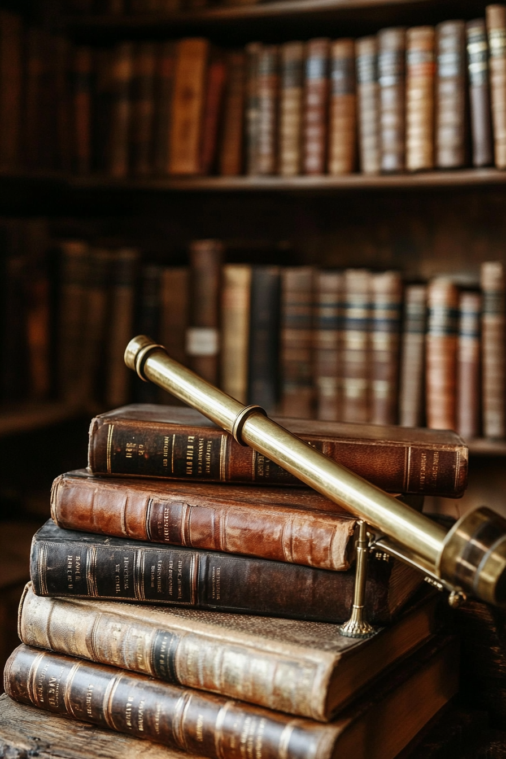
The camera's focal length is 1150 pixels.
how long the brass tripod leg is? Roughly is fine. Tell me briefly.
75 mm end to end.

how long the reddish brown leather book at (234, 461) is? Roughly is fine. Tell me briefly.
270 mm end to end.

how long the book spine at (357, 344) is? Roughly is fine. Tell me briefly.
182 mm end to end.

Give me the range from the camera to the book spine at (357, 344). Roughly is fine. Tell me briefly.
It's roughly 1367 mm from the lens.

How far does the reddish brown leather book at (234, 461) lie from the point of view of this shot? Roughly is fine. Tell me briefly.
I'd say 823 mm.

